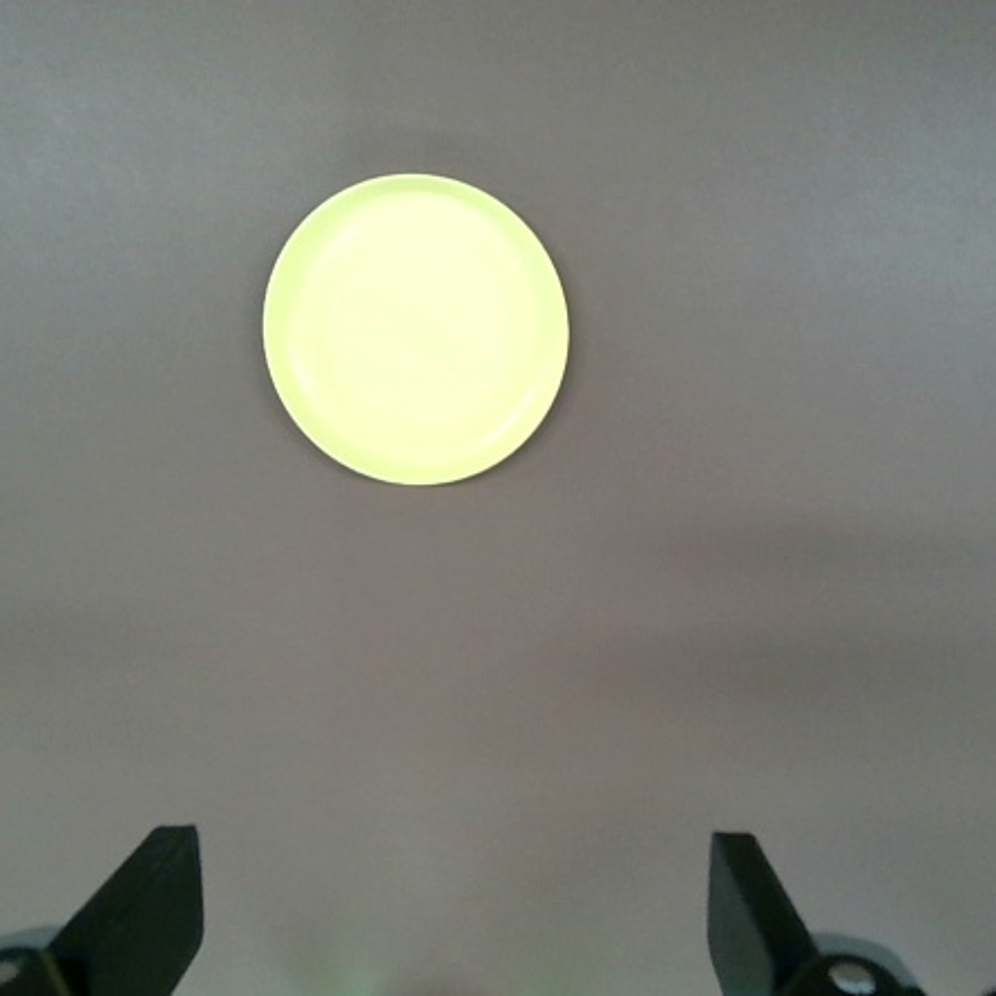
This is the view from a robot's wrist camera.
> From the wrist camera view, is the yellow plate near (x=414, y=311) on the gripper's left side?
Yes
> Range to the yellow plate? A rough figure will do.
About 21 in
> Up-down offset from the TCP line to the yellow plate, per the wrist camera? A rough figure will do.
Up by 6 in
